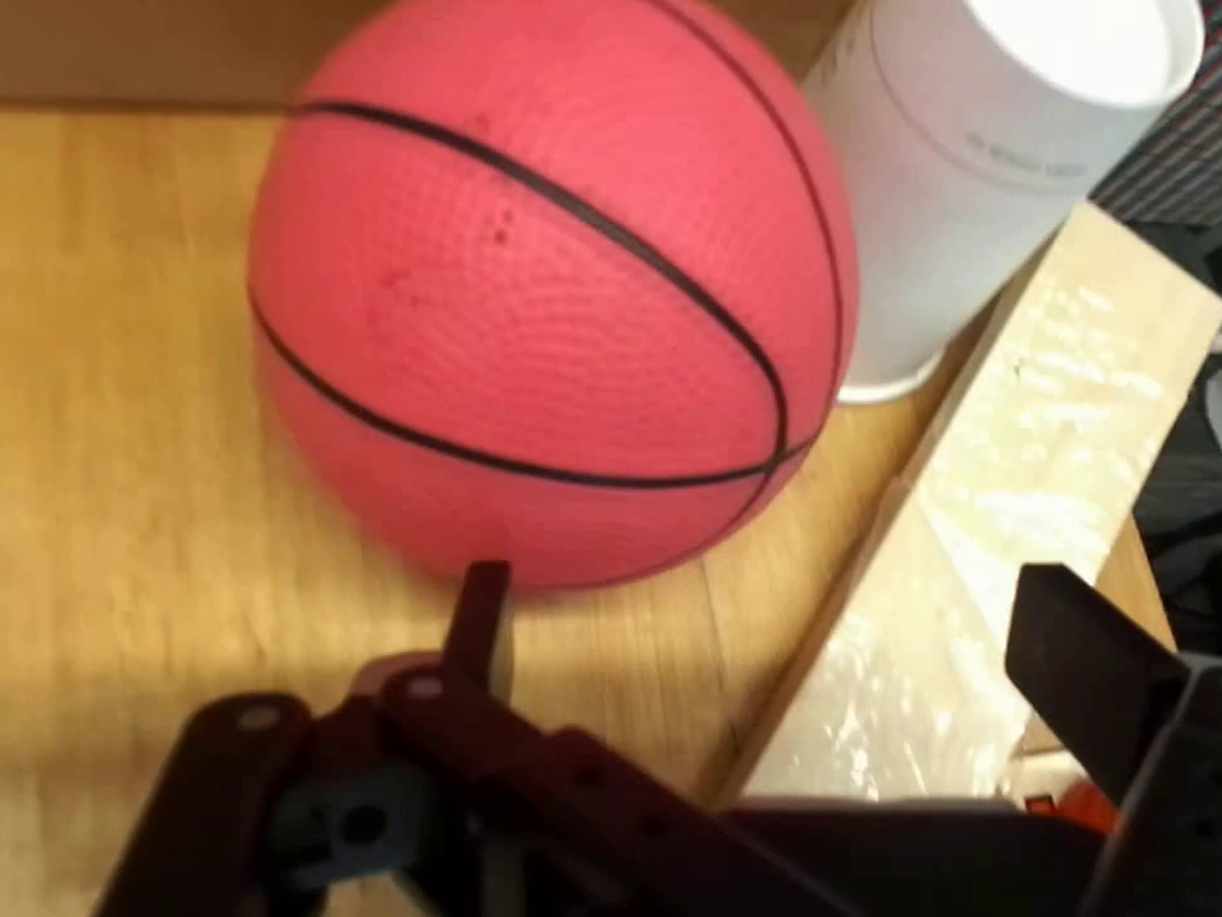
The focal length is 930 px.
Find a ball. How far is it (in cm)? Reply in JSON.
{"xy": [547, 293], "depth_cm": 14.3}
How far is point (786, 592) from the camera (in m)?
0.248
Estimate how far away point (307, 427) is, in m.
0.165
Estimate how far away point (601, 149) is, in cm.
14.0
